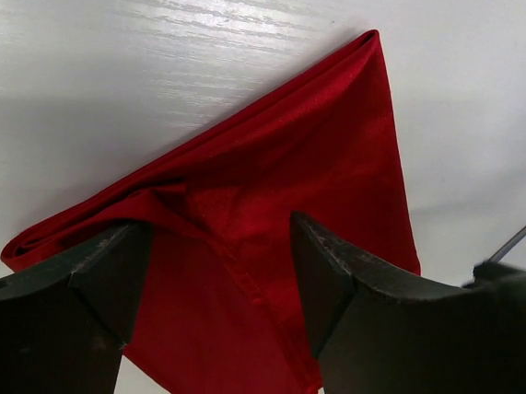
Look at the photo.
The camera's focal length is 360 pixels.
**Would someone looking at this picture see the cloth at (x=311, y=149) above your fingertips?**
Yes

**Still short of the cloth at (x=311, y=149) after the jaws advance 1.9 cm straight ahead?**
Yes

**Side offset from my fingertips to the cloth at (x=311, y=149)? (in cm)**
Right by 4.3 cm

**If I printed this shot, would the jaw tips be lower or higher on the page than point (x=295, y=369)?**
Higher

